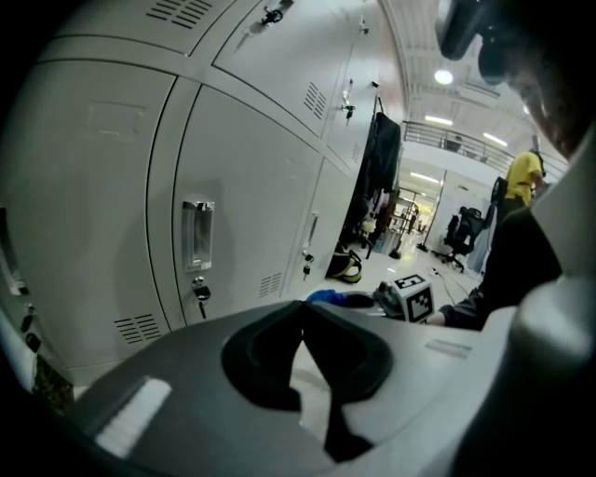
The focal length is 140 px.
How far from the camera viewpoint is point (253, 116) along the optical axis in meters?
0.162

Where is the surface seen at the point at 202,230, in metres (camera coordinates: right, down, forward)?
(-0.135, -0.009, 0.175)

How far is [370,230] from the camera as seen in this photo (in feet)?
4.096

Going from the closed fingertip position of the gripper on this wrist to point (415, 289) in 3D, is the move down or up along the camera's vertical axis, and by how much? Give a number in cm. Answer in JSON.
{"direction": "down", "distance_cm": 3.1}

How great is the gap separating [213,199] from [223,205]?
0.058 feet

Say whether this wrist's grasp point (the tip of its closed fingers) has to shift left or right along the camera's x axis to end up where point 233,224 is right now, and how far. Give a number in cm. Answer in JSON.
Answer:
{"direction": "left", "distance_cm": 11.2}

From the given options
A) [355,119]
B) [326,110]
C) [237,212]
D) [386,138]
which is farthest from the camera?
[386,138]

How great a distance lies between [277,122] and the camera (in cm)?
19.4

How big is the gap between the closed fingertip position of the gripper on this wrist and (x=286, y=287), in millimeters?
330

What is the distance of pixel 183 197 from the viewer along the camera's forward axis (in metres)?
0.141

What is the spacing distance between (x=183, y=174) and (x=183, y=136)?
0.045 meters

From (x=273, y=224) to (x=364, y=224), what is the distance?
117.2 cm

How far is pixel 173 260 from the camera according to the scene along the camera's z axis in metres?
0.153

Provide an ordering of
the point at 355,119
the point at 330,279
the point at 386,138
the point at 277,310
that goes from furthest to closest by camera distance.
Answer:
the point at 386,138 → the point at 330,279 → the point at 355,119 → the point at 277,310

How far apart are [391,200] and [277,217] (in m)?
2.134

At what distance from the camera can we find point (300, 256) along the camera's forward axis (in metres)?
0.414

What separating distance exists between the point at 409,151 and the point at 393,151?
5421mm

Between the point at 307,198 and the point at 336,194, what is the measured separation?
0.518ft

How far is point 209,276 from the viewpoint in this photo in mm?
206

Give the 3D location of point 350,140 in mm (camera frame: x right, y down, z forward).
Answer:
(170, -321, 395)

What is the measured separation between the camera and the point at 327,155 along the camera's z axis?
0.331 meters

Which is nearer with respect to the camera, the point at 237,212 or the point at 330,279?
the point at 237,212

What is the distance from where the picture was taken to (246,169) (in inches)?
7.56

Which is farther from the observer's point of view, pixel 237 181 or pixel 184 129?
pixel 237 181

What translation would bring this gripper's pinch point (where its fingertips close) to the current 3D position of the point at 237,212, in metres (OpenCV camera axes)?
(-0.106, -0.092, 0.099)

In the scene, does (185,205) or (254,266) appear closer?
(185,205)

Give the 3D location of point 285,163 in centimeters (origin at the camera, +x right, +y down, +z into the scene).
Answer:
(-2.5, -13.7, 24.3)
